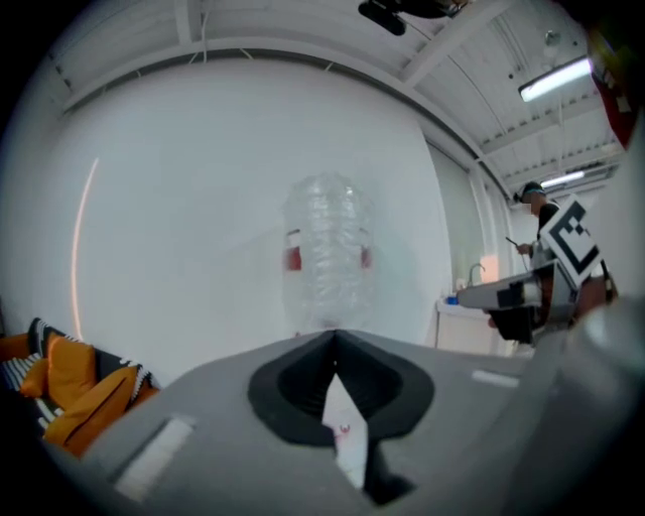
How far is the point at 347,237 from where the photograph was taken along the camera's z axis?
37.0 cm

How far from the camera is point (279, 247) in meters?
0.586

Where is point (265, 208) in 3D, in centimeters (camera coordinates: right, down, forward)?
(-26.3, -20.1, 58.0)

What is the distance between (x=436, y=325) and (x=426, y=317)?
125 mm

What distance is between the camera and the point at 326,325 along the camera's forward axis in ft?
1.171

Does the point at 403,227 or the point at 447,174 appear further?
the point at 447,174

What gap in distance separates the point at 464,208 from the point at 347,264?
6.636 ft

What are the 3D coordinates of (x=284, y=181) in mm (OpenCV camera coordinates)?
(-200, -333, 618)

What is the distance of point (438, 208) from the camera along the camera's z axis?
1036 millimetres

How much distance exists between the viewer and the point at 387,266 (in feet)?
2.554

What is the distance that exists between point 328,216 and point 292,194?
11.4 cm

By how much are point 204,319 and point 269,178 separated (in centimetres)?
63.6

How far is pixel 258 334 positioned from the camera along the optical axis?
523 mm

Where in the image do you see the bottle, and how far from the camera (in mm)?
[328, 253], 354 mm

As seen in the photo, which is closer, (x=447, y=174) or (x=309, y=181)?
(x=309, y=181)

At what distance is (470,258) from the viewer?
4.564ft

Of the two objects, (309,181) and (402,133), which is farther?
(402,133)

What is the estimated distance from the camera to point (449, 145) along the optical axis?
1.485 metres
